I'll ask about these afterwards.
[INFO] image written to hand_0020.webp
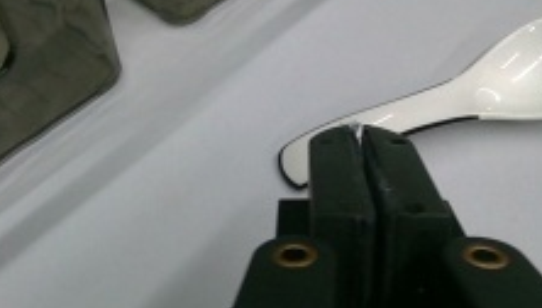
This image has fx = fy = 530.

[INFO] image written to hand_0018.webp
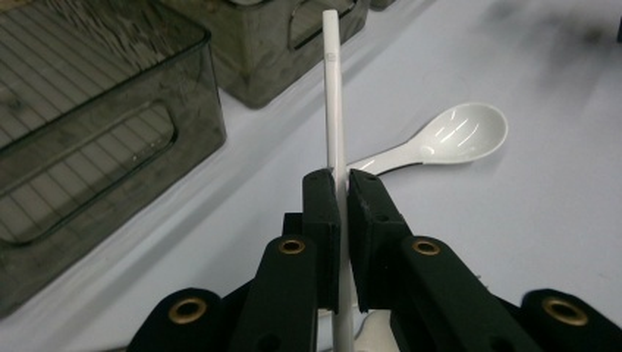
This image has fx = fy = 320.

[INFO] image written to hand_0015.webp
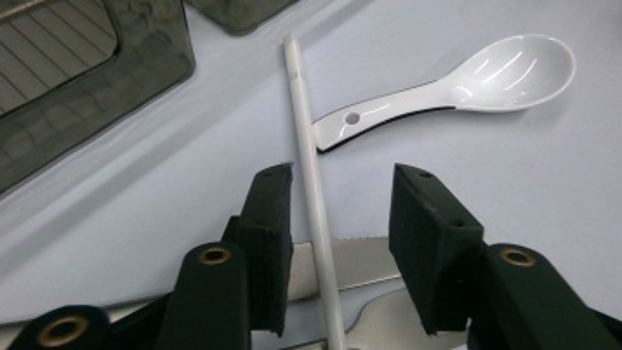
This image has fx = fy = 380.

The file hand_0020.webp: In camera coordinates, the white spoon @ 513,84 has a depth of 7.5 inches.
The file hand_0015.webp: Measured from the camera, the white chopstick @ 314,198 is 6.3 inches away.
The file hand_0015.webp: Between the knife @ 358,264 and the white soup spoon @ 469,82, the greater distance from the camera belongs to the white soup spoon.
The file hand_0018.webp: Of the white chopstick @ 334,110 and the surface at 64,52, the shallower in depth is the white chopstick @ 334,110.
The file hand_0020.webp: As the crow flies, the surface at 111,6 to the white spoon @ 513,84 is 6.4 inches.
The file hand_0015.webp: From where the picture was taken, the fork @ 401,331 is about 5.3 inches away.
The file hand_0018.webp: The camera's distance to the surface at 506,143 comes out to 9.2 inches.
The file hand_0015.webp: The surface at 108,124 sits 6.6 inches from the camera.
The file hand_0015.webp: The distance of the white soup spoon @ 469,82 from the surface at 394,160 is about 2.3 inches.
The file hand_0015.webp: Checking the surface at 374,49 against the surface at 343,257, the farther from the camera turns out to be the surface at 374,49.
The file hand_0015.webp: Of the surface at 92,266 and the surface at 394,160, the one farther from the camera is the surface at 394,160.
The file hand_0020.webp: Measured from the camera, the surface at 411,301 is 3.1 inches away.
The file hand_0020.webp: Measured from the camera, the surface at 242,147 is 7.2 inches away.
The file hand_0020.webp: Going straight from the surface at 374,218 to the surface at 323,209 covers 0.3 inches.
